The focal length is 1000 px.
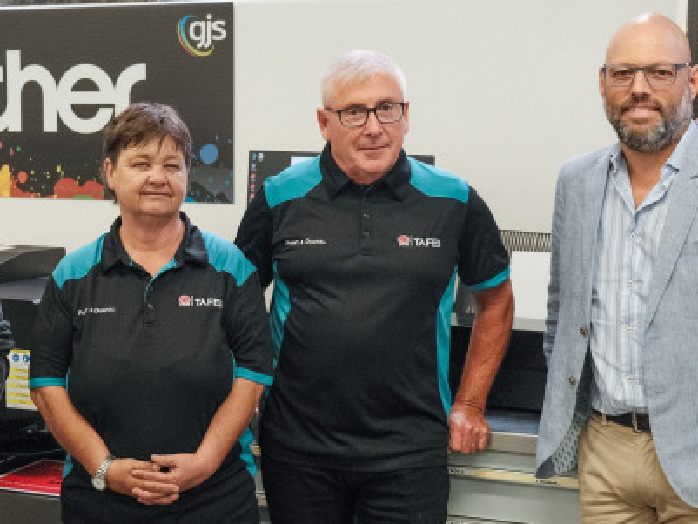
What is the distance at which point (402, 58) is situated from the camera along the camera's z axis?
251 cm

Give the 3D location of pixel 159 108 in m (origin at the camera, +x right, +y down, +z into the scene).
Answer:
(-0.33, -0.27, 1.71)

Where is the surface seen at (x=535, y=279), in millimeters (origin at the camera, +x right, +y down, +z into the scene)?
(406, 38, 2224)

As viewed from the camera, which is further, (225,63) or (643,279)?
(225,63)

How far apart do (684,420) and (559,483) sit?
37cm

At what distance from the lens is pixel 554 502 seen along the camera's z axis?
2.00 metres

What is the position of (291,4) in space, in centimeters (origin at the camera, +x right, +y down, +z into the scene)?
(-15, -67, 258)

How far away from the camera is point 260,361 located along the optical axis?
1.72 meters

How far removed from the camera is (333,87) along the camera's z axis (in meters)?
1.79

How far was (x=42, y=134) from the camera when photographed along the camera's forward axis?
9.10ft

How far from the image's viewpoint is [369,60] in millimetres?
1789

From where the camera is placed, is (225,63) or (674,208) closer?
(674,208)

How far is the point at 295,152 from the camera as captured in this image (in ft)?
8.33

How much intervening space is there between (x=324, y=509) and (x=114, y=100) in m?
1.42

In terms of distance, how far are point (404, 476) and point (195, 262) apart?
0.53 meters

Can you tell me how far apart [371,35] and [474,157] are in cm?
40

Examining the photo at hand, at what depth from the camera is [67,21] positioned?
2.72m

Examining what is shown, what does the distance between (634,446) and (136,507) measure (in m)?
0.84

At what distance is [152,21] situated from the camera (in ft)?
8.72

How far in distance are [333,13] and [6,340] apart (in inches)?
49.1

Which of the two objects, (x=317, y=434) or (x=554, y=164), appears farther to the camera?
(x=554, y=164)
